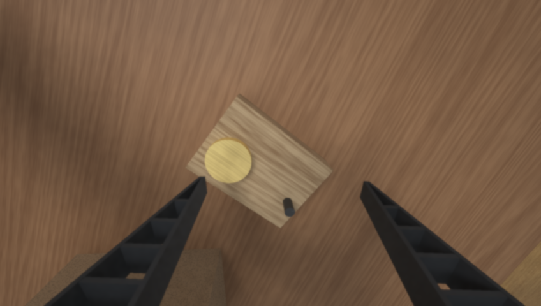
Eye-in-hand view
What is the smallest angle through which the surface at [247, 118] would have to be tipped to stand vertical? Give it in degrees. 90
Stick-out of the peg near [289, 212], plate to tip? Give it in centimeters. 1.5
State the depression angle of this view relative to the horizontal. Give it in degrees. 71
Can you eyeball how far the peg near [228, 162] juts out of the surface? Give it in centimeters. 0.7
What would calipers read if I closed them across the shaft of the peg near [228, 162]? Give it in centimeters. 3.3
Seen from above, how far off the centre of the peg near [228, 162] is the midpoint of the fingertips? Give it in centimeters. 3.7
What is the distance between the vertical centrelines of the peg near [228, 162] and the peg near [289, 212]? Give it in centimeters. 5.8
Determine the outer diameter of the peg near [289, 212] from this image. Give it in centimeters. 0.8
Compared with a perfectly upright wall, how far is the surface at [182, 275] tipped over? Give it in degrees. 0
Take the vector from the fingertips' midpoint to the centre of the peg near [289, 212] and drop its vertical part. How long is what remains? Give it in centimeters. 3.3
